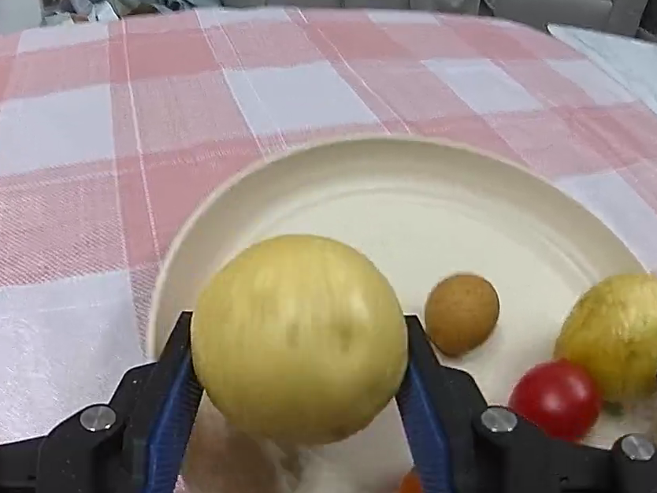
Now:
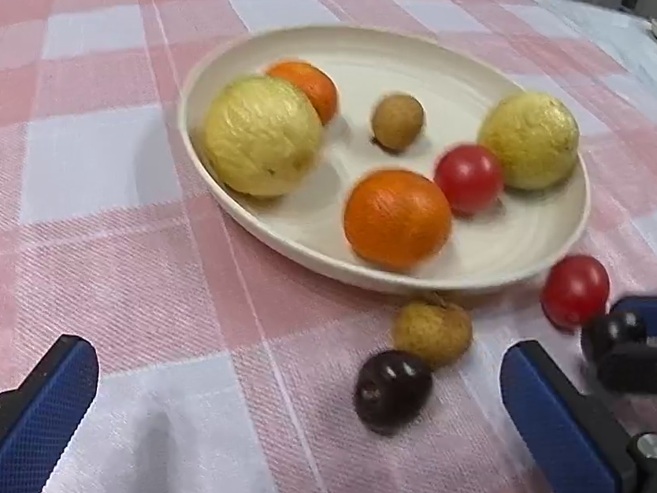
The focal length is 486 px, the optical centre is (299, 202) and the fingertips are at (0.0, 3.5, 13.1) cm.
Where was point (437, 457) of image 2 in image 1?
out of view
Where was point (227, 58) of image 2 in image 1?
[228, 197]
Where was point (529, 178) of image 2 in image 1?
[626, 392]
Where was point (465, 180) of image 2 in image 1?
[555, 413]
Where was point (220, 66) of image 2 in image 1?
[218, 211]
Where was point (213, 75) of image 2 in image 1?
[209, 226]
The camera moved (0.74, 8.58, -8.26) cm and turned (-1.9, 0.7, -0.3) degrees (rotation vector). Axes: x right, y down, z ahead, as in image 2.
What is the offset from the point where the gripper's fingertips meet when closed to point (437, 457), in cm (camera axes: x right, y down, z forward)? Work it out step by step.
Same point in image 1: out of view, so can't triangulate
Depth ≈ 15.8 cm
Right of the camera ≈ 5.2 cm
Down from the camera ≈ 9.6 cm
From the fingertips = (right, down, depth) - fingertips = (5.2, 9.6, 15.8) - (0.0, 3.5, 13.1) = (5.2, 6.1, 2.7) cm
If I closed now, would that point be between the fingertips? no
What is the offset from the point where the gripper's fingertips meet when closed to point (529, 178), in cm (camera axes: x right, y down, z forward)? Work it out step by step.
Same point in image 1: (626, 392)
Lens distortion: too large to triangulate
Depth ≈ 24.6 cm
Right of the camera ≈ 12.7 cm
Down from the camera ≈ -1.3 cm
From the fingertips = (right, down, depth) - fingertips = (12.7, -1.3, 24.6) - (0.0, 3.5, 13.1) = (12.7, -4.8, 11.5) cm
If I closed now, would that point be between the fingertips? no
